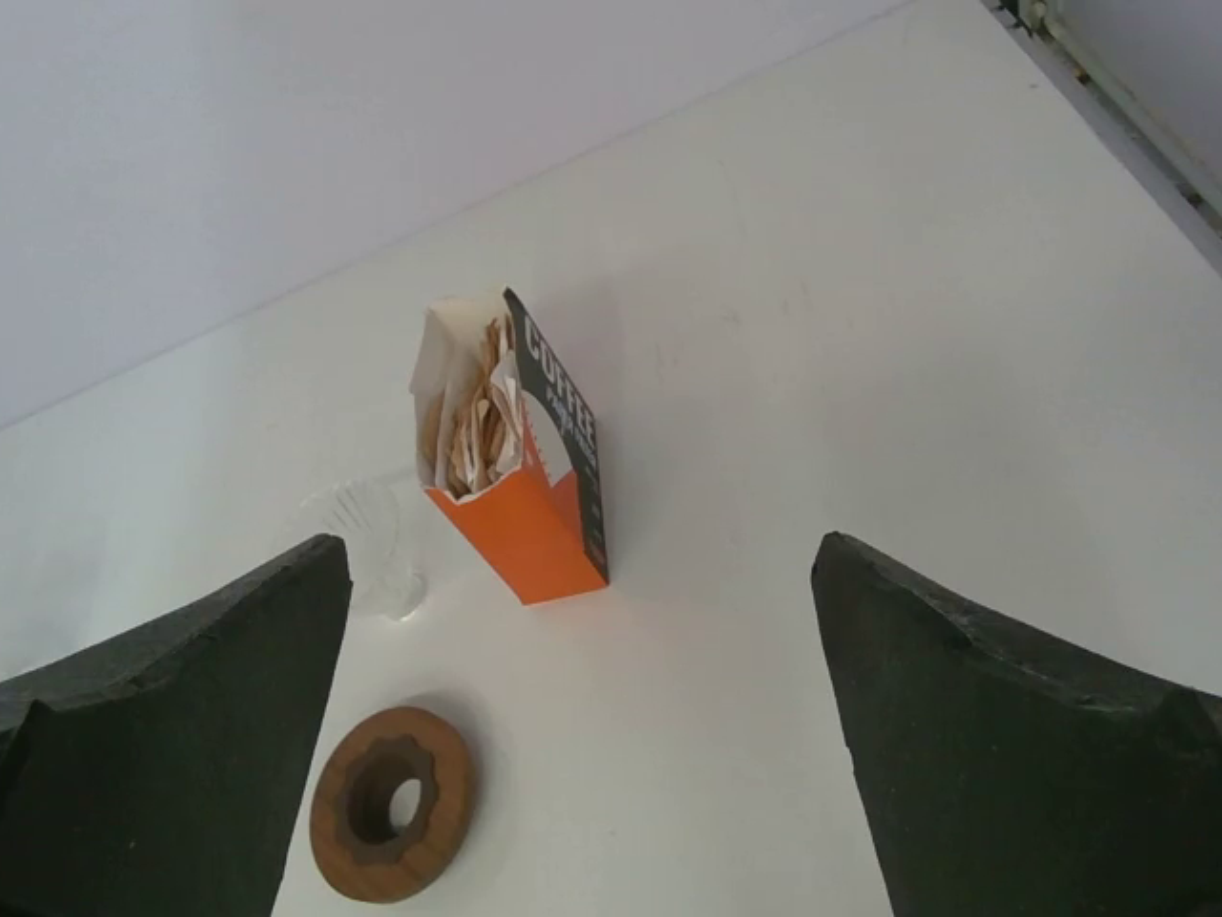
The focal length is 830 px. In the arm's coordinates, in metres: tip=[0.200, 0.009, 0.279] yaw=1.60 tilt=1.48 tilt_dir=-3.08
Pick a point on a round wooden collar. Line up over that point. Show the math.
Round wooden collar: at (382, 860)
Going straight down, the gripper lands at: (843, 813)
Offset right in the image ≈ -0.227 m
Offset up in the image ≈ -0.009 m
Image right, in the arm's axes = (cos(yaw), sin(yaw)) = (cos(1.60), sin(1.60)) = (-0.029, 1.000)
Image up, in the arm's axes = (-sin(yaw), cos(yaw)) = (-1.000, -0.029)
Move = offset right · image right + offset up · image up = -0.227 · (-0.029, 1.000) + (-0.009) · (-1.000, -0.029) = (0.016, -0.227) m
New position = tip + move = (0.200, 0.009) + (0.016, -0.227) = (0.216, -0.218) m
Distance to move = √(0.016² + (-0.227)²) = 0.228 m
Lined up before moving (within 0.02 m)? 0.228 ≥ 0.02, so no
